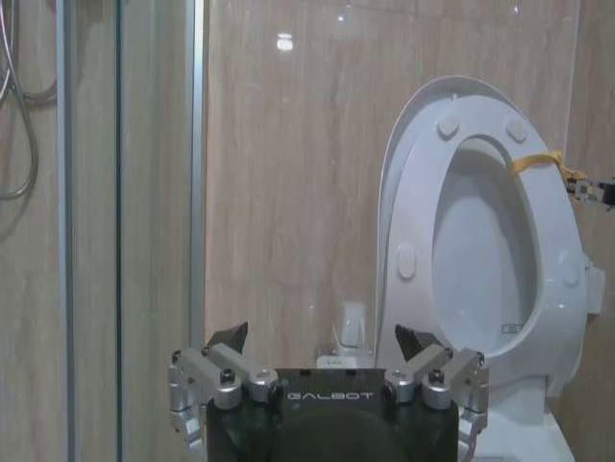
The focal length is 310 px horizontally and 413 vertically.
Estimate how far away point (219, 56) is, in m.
0.820
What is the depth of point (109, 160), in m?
0.426
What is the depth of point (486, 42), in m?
0.891
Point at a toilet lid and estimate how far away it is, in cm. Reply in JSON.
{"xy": [481, 264], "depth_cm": 62.8}
